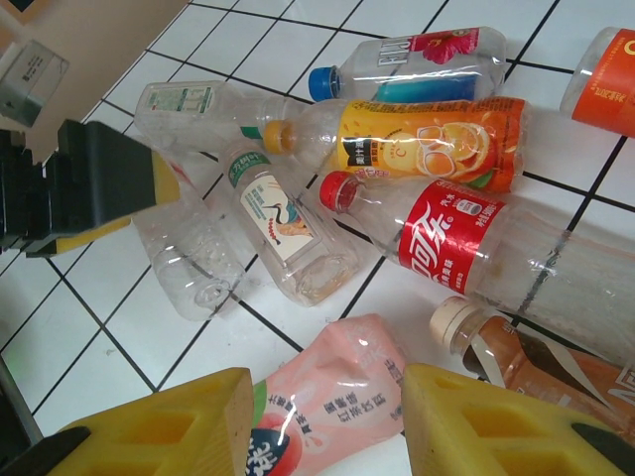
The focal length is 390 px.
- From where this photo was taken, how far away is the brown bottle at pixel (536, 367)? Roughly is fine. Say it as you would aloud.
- one hundred ninety-five millimetres
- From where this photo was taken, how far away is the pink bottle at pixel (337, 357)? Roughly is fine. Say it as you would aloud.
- two hundred twenty millimetres
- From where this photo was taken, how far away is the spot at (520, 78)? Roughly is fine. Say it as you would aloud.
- three hundred twenty-three millimetres
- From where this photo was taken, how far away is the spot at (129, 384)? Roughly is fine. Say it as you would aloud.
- three hundred thirty-five millimetres
